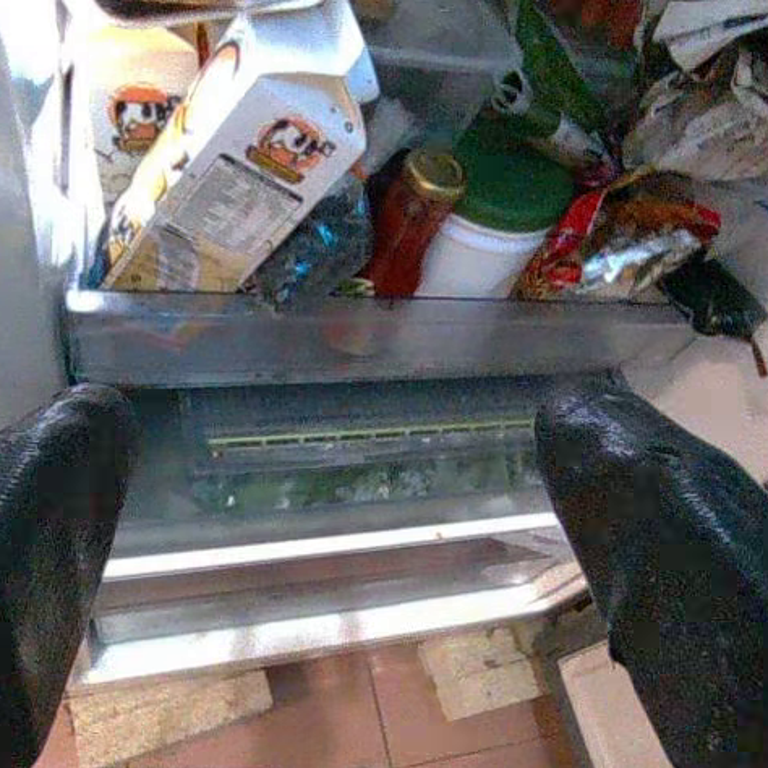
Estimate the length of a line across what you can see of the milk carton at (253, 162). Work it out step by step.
True size ~ 8.4 cm
Opposite edges: (175, 112), (314, 201)
Size in the image = sqrt((314 - 175)**2 + (201 - 112)**2) = 165 px
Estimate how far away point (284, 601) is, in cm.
64.7
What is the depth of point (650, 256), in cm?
41.5
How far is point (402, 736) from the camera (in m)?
0.735
